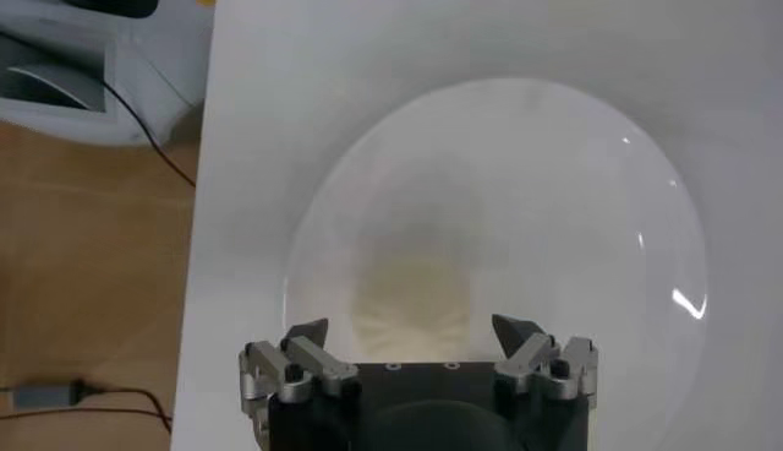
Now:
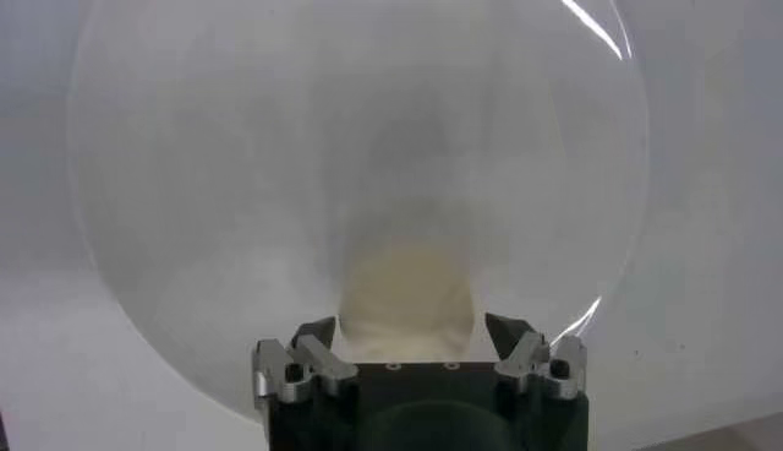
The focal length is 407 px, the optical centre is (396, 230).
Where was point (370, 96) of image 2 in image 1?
[495, 251]
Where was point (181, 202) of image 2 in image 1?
[343, 306]
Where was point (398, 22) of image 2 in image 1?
[528, 202]
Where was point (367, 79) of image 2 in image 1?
[497, 239]
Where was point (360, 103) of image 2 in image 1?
[487, 256]
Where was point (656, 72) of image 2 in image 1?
[717, 266]
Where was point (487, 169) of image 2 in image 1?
[570, 321]
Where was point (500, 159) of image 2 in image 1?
[582, 315]
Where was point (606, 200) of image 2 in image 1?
[659, 362]
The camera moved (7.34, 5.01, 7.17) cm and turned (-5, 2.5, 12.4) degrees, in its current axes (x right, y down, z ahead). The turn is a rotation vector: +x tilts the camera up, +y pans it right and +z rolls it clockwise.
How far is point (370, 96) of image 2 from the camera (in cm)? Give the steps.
Match in image 1: (495, 251)
Lens distortion: small
With the camera's turn undone = (495, 251) rotated by (5, -2.5, -12.4) degrees = (475, 196)
Shift in x = 475 − 370 = 105 px
Pixels from centre = 475 − 396 = 79 px
Depth = (focal length × move right − pixels from centre × move ahead) / shift = (407 × 7.34 − 79 × 7.17) / 105 = (2987.38 − 566.43) / 105 = 2420.95 / 105 = 23.1 cm
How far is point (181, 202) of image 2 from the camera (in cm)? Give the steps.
Match in image 1: (343, 306)
Lens distortion: small
With the camera's turn undone = (343, 306) rotated by (5, -2.5, -12.4) degrees = (339, 282)
Shift in x = 339 − 181 = 158 px
Pixels from centre = 339 − 396 = -57 px
Depth = (focal length × move right − pixels from centre × move ahead) / shift = (407 × 7.34 − (-57) × 7.17) / 158 = (2987.38 − (-408.69)) / 158 = 3396.07 / 158 = 21.5 cm
